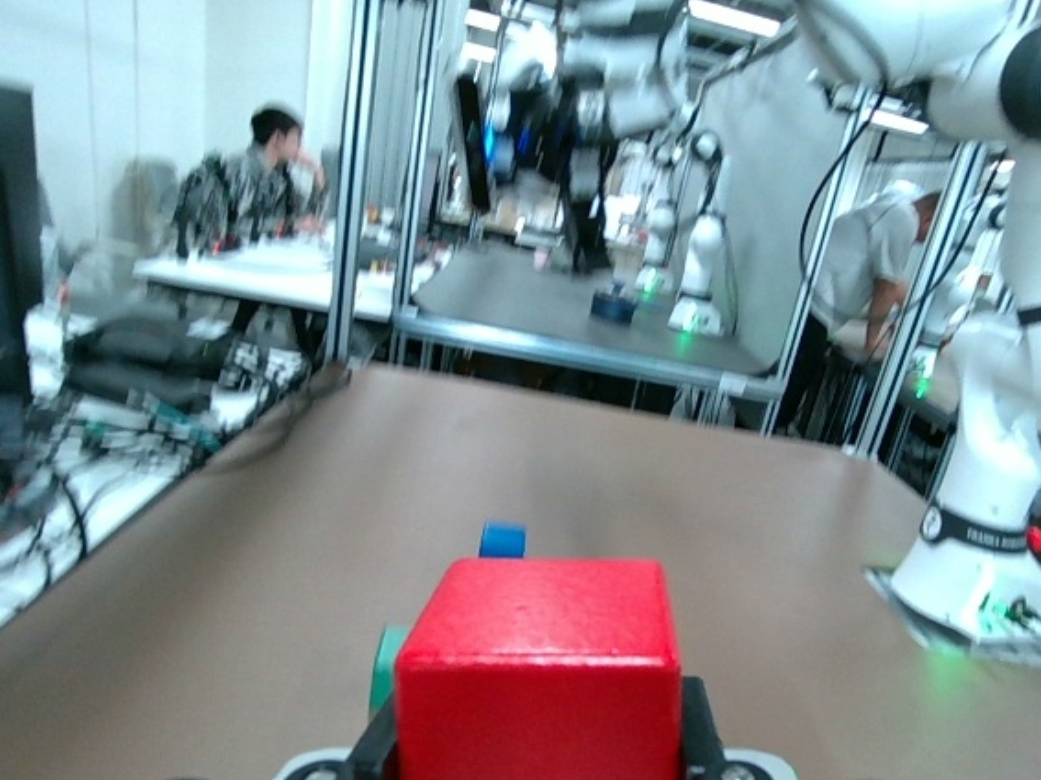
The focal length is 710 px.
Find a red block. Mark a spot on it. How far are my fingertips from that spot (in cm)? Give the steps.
Where the fingertips would meet: pixel (548, 713), depth ≈ 16.4 cm
Red block: pixel (537, 665), depth ≈ 11.9 cm
Forward = object depth - fingertip depth = 11.9 - 16.4 = -4.5 cm
Right of the fingertips ≈ 0.1 cm
Down from the fingertips ≈ -2.5 cm
Total distance = sqrt(forward^2 + right^2 + down^2) = sqrt((-4.5)^2 + 0.1^2 + (-2.5)^2) = 5.1 cm
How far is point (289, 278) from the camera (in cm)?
236.6
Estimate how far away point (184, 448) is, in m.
0.965
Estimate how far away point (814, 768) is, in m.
0.638
